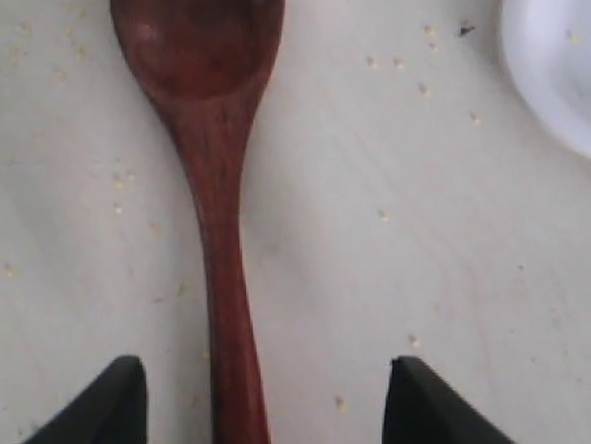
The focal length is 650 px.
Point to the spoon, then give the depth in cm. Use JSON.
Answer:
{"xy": [211, 190], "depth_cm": 14.7}

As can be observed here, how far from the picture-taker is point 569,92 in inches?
6.33

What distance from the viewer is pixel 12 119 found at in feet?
0.514

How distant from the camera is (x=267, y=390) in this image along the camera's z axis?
0.143m

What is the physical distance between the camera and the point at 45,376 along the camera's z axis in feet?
0.465

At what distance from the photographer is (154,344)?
0.474 ft

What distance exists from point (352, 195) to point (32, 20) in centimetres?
9.2

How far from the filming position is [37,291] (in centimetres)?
14.6

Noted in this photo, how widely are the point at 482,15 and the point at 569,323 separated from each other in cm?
7.9

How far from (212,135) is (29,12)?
0.060m

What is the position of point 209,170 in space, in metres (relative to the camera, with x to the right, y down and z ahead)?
(-0.020, -0.012, 0.148)

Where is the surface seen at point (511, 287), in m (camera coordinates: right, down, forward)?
(0.049, 0.015, 0.151)

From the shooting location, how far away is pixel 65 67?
16.1 cm

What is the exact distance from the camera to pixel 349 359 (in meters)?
0.145
